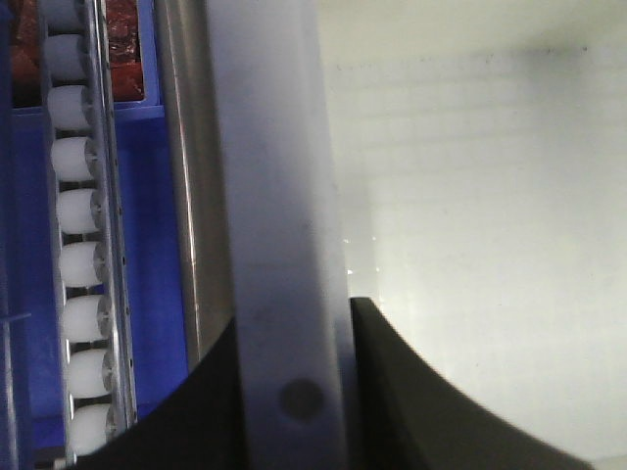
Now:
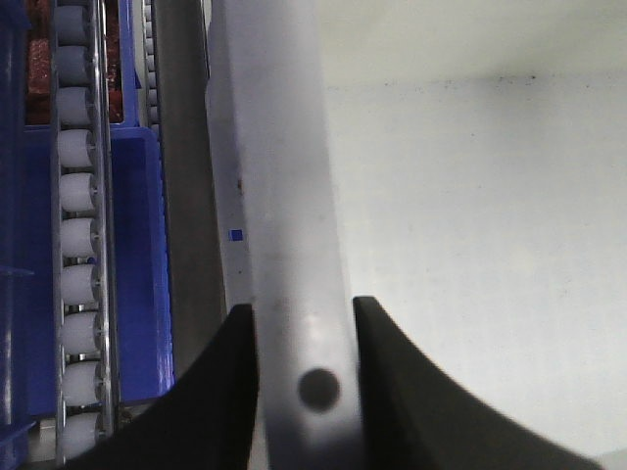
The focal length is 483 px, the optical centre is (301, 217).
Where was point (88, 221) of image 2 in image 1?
[91, 245]
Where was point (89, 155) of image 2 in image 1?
[89, 167]
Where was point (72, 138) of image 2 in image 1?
[69, 148]
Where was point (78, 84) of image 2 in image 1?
[74, 82]
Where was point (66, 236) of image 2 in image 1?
[66, 264]
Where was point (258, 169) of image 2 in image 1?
moved
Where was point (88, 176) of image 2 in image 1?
[89, 192]
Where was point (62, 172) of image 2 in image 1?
[60, 188]
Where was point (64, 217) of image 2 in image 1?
[64, 241]
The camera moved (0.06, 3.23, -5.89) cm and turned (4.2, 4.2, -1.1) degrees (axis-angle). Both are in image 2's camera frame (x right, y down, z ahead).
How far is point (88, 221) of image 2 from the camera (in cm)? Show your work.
In image 1: (91, 245)
Lens distortion: small
Corrected for the turn = (91, 245) rotated by (-4.2, -4.2, 1.1) degrees = (45, 278)
Disparity in y = 278 - 221 = 57 px
Pixels from centre = 278 - 217 = 61 px
Depth = (focal length × move down - pixels from centre × move ahead) / disparity = (483 × 3.23 - 61 × (-5.89)) / 57 = (1560.09 - (-359.29)) / 57 = 1919.38 / 57 = 33.7 cm
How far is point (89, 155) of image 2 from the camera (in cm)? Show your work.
In image 1: (89, 167)
Lens distortion: small
Corrected for the turn = (89, 167) rotated by (-4.2, -4.2, 1.1) degrees = (47, 197)
Disparity in x = 47 - 89 = -42 px
Pixels from centre = 47 - 301 = -254 px
Depth = (focal length × move right - pixels from centre × move ahead) / disparity = (483 × 0.06 - (-254) × (-5.89)) / (-42) = (28.98 - 1496.06) / (-42) = -1467.08 / (-42) = 34.9 cm
